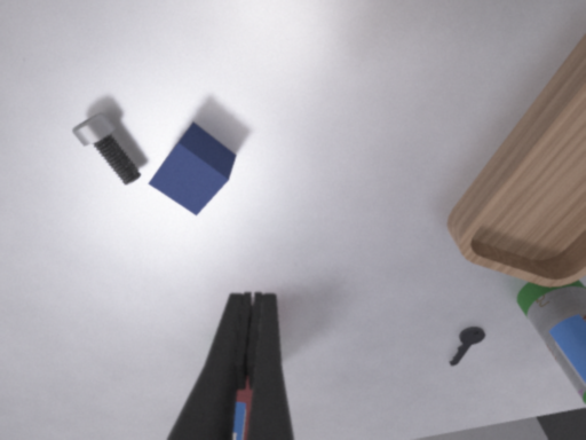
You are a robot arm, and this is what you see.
depth of the bolt at column 107, row 147
In centimeters, please. Answer: 18.7 cm
How far does the key at column 467, row 342 lie from the point of view of this shot in centimeters? Answer: 29.4 cm
For this photo, is the spot at column 94, row 111 or the spot at column 430, row 439 closer to the camera? Answer: the spot at column 94, row 111
depth of the spot at column 44, row 139
In centimeters, please. Answer: 19.8 cm
Need depth of the block at column 193, row 170 from the camera. In centimeters, please. Answer: 17.6 cm
Of the two, the spot at column 375, row 204 and the spot at column 113, row 6, which is closest to the camera? Answer: the spot at column 113, row 6
